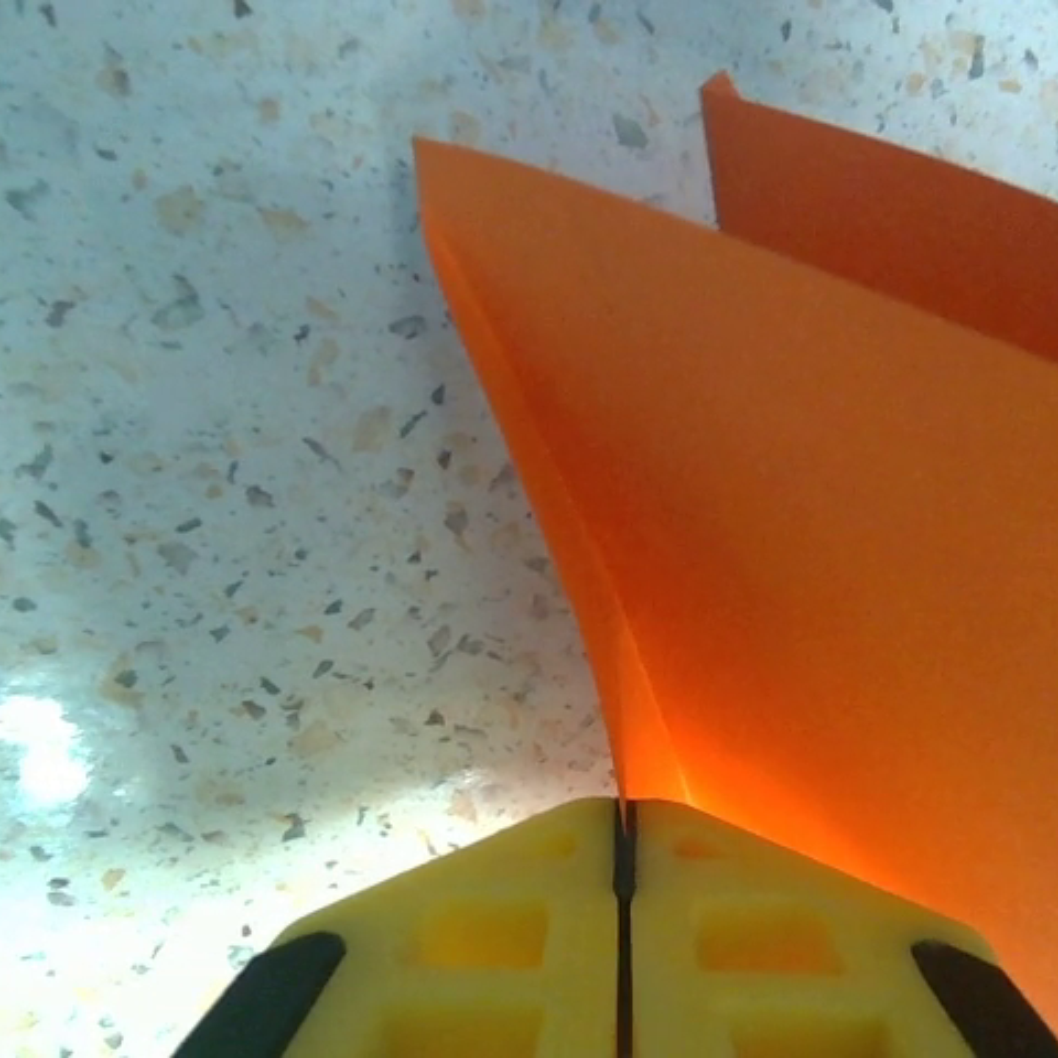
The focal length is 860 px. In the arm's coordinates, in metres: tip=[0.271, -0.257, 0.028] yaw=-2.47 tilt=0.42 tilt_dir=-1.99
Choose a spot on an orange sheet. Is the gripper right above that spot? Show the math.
Orange sheet: pixel (926, 486)
Spot straight below the gripper: (574, 760)
Gap right in the image ≈ 0.033 m
Gap up in the image ≈ 0.038 m
Image right, in the arm's axes = (cos(yaw), sin(yaw)) = (cos(-2.47), sin(-2.47)) = (-0.783, -0.622)
Image up, in the arm's axes = (-sin(yaw), cos(yaw)) = (0.622, -0.783)
Move = gap right × image right + gap up × image up = 0.033 × (-0.783, -0.622) + 0.038 × (0.622, -0.783) = (-0.002, -0.050) m
Target = tip + move = (0.271, -0.257) + (-0.002, -0.050) = (0.269, -0.307) m
Length of the move = √((-0.002)² + (-0.050)²) = 0.050 m
Lined up (within 0.02 m)? 0.050 ≥ 0.02, so no
